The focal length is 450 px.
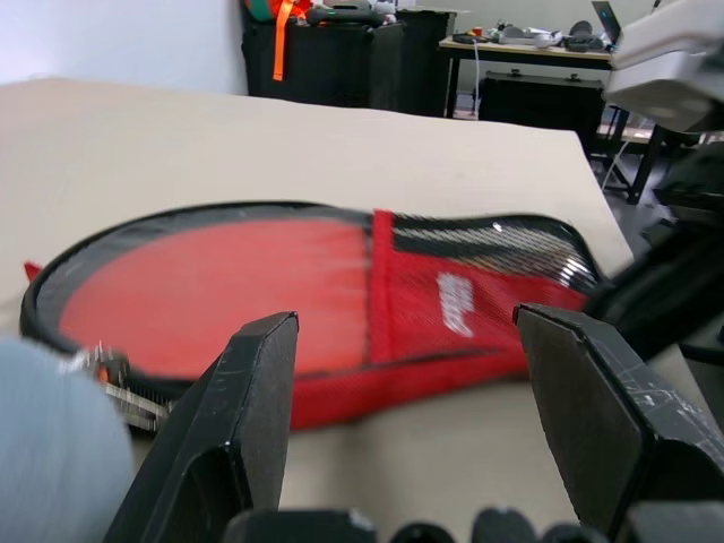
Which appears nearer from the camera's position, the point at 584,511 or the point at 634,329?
the point at 584,511

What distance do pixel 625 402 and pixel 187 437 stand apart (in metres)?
0.062

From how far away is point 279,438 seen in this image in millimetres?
79

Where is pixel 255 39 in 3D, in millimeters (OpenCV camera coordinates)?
(-271, -592, 1115)

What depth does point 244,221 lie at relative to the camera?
26.2cm

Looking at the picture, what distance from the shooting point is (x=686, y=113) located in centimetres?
15.2

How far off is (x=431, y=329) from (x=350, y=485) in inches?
3.01

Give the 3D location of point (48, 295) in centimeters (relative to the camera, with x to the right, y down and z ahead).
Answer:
(-13.3, 0.9, 18.6)

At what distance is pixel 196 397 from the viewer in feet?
0.221

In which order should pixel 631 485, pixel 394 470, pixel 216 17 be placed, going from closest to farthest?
pixel 631 485
pixel 394 470
pixel 216 17

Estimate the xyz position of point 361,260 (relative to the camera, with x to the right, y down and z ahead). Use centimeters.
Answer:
(-0.1, -0.7, 23.6)

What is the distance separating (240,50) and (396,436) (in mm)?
1179

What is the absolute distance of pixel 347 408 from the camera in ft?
0.513

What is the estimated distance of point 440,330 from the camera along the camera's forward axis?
19.0 centimetres

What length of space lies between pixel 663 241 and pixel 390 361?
11.4cm

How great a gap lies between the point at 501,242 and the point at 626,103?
0.098 m

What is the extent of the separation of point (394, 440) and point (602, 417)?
92mm

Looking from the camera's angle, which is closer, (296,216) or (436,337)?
(436,337)

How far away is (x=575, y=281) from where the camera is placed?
0.716 feet

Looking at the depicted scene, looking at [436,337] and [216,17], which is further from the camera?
[216,17]

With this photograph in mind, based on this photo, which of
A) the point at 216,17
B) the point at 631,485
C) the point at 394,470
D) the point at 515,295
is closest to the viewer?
the point at 631,485

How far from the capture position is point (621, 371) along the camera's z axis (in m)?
0.069

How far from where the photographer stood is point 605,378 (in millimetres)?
68
